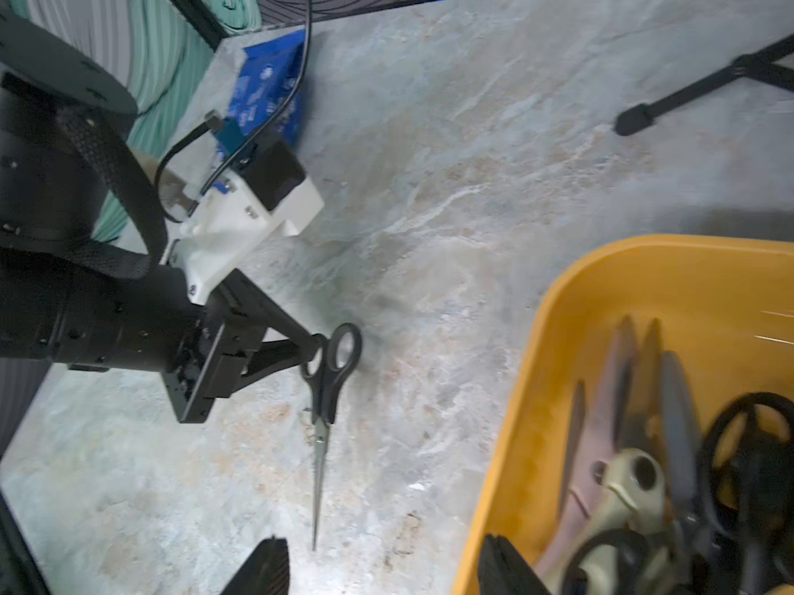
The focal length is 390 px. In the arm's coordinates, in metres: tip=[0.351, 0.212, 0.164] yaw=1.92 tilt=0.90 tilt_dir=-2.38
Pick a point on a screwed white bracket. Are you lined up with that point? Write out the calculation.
Screwed white bracket: pixel (230, 222)
Going straight down, the gripper lands at: (472, 523)
Error right in the image ≈ -0.114 m
Error up in the image ≈ 0.147 m
Image right, in the arm's axes = (cos(yaw), sin(yaw)) = (cos(1.92), sin(1.92)) = (-0.342, 0.940)
Image up, in the arm's axes = (-sin(yaw), cos(yaw)) = (-0.940, -0.342)
Move = error right × image right + error up × image up = -0.114 × (-0.342, 0.940) + 0.147 × (-0.940, -0.342) = (-0.099, -0.157) m
Goal = tip + move = (0.351, 0.212) + (-0.099, -0.157) = (0.252, 0.055) m
Distance to move = √((-0.099)² + (-0.157)²) = 0.186 m
Lined up (within 0.02 m)? 0.186 ≥ 0.02, so no
